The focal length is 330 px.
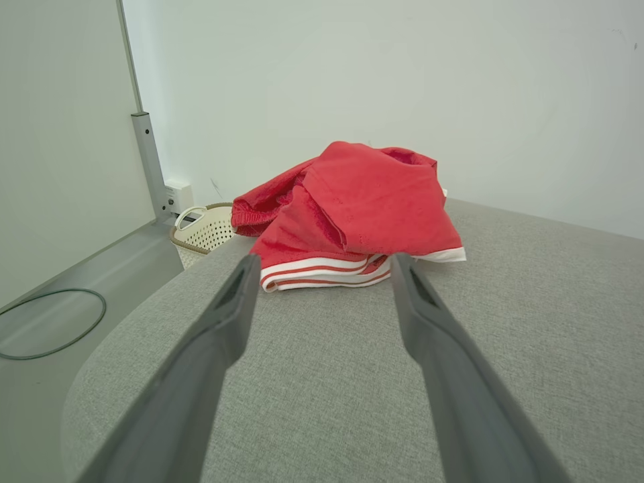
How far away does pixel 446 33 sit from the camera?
52.0cm

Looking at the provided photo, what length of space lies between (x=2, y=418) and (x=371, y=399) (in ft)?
2.12

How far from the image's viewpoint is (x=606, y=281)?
0.28m

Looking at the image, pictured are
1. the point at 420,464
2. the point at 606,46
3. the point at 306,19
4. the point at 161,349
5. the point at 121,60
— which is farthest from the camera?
the point at 121,60

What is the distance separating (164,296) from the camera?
302mm

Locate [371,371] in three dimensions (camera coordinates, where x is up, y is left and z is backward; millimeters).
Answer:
(-88, -33, -223)

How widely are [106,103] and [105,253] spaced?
1.236ft

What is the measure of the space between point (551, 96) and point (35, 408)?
38.34 inches

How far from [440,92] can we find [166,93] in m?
0.67

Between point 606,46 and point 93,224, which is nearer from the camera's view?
point 606,46

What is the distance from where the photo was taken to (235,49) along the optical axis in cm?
68.3

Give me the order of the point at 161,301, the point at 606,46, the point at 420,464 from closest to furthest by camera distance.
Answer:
1. the point at 420,464
2. the point at 161,301
3. the point at 606,46

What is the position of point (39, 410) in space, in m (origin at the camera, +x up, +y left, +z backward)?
(-0.279, 0.464, -0.517)

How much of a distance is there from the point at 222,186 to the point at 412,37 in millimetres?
570

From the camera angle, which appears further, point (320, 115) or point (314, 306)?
point (320, 115)

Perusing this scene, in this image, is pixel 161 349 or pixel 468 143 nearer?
pixel 161 349

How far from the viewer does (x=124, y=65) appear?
730 millimetres

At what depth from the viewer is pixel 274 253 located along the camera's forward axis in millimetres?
284

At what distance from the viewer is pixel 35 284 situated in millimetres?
635

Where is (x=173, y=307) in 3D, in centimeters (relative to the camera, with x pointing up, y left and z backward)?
(-5.8, 13.1, -28.8)

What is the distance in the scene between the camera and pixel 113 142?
0.75 m

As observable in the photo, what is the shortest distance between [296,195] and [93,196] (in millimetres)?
673

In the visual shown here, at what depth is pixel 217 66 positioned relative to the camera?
2.356 feet
